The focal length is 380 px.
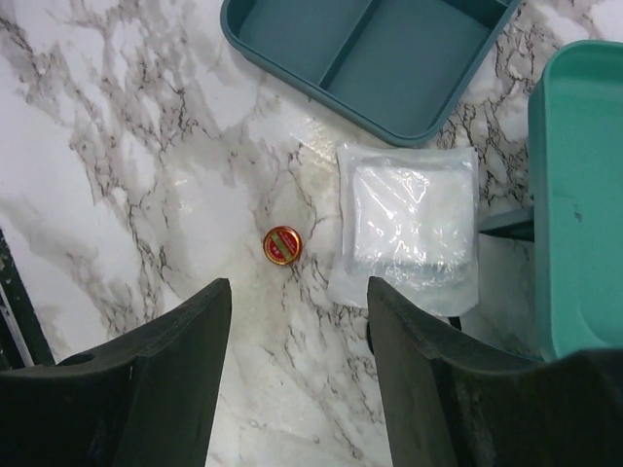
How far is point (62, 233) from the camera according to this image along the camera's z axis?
0.27 meters

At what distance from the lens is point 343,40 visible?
0.26 meters

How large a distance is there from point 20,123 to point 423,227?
29.0cm

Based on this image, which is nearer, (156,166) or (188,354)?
(188,354)

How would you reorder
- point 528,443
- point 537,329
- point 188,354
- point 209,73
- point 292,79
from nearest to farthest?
1. point 528,443
2. point 188,354
3. point 537,329
4. point 292,79
5. point 209,73

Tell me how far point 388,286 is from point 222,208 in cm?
16.4

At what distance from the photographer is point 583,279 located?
16.8 centimetres

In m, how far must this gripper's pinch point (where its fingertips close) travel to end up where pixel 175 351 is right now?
0.07

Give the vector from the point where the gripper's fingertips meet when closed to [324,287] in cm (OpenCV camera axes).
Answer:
(1.3, 1.6, 11.1)

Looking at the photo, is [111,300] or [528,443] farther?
[111,300]

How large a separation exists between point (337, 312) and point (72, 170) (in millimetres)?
211

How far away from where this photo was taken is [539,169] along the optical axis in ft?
0.55

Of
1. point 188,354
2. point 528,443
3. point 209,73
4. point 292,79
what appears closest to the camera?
point 528,443

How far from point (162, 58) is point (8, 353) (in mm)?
239

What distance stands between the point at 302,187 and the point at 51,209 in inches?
7.06

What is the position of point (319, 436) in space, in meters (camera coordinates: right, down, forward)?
(0.004, 0.137, 0.259)

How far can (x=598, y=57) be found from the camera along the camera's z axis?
0.18m

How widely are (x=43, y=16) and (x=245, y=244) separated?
219 millimetres

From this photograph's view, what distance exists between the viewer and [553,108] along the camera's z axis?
0.19 metres

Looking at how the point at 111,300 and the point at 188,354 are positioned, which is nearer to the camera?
the point at 188,354

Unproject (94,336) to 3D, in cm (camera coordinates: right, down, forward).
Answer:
(-15.4, 7.1, 26.6)

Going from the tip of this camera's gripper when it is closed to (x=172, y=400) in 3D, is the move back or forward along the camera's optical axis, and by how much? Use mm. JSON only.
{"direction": "back", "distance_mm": 63}

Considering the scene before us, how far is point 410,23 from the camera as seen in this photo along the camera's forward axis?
0.848ft

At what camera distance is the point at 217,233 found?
26.3cm

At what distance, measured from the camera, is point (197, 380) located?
4.07 inches

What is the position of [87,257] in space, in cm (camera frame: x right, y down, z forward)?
(-16.0, 1.5, 26.7)

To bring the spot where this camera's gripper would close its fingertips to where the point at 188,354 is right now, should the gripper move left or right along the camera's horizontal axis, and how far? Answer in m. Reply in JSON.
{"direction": "left", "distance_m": 0.026}
